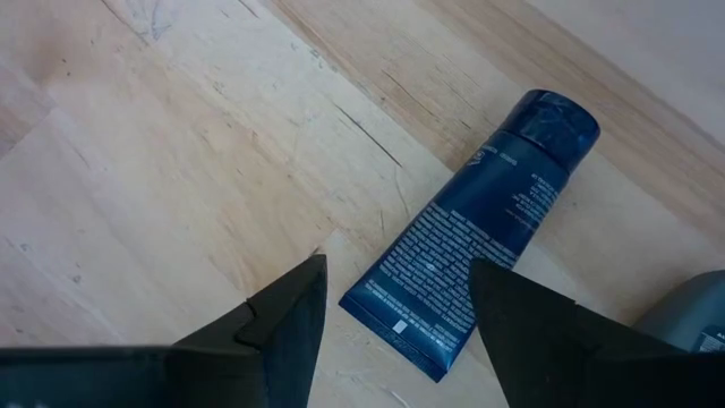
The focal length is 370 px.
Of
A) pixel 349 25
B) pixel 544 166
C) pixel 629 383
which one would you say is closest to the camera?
pixel 629 383

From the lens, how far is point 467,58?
0.551ft

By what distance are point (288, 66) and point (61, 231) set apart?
0.130m

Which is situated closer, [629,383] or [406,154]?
[629,383]

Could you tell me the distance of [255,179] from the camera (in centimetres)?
16.5

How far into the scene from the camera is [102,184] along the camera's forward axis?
17.0 cm

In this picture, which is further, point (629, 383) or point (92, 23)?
point (92, 23)

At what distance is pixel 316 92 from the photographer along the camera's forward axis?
17.0 cm

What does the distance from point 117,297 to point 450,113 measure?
0.555ft

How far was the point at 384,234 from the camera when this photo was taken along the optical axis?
157mm

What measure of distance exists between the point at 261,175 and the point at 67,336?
0.110 m

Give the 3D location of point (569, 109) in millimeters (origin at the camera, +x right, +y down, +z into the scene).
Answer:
(70, -34, 126)

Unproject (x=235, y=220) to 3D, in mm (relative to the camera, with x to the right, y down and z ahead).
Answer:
(-58, 6, 163)

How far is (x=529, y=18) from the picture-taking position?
0.556ft

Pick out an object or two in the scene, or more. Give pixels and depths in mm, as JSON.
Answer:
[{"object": "dark blue tube", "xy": [476, 231], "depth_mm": 130}]

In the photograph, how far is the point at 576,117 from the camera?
12.5 cm

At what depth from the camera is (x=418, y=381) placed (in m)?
0.147

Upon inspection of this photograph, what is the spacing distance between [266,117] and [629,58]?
0.167 meters
